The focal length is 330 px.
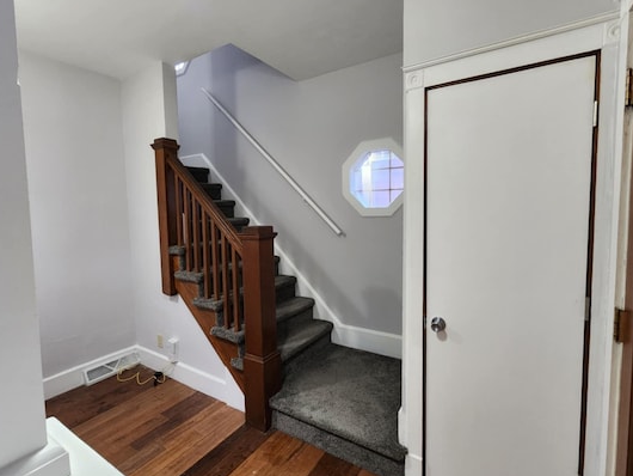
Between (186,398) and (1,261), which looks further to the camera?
(186,398)

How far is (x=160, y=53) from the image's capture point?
231 cm

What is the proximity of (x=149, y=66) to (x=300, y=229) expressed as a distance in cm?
170

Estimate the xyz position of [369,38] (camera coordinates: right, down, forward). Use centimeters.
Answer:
(34, -127, 216)

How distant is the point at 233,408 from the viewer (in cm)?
223

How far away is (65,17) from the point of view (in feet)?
6.18

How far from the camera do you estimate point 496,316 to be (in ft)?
4.46

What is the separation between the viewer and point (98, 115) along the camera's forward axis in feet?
8.44

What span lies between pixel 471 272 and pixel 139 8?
7.19 feet

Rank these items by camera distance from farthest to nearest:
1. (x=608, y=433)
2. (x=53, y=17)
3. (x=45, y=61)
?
1. (x=45, y=61)
2. (x=53, y=17)
3. (x=608, y=433)

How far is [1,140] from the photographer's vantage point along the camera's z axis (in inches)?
20.9

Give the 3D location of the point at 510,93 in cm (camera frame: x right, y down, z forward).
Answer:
(73, -54, 128)

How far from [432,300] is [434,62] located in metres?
1.00

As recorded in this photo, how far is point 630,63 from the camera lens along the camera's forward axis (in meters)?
1.05

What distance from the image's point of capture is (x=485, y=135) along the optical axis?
1.33 metres

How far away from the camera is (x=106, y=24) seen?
195cm

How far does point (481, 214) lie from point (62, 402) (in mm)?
2884

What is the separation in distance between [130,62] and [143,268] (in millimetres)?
1574

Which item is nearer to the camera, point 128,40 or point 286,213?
point 128,40

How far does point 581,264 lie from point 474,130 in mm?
620

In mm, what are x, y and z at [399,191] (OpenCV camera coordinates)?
(587, -327, 2403)

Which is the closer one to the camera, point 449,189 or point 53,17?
point 449,189

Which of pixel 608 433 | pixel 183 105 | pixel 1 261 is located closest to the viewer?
pixel 1 261
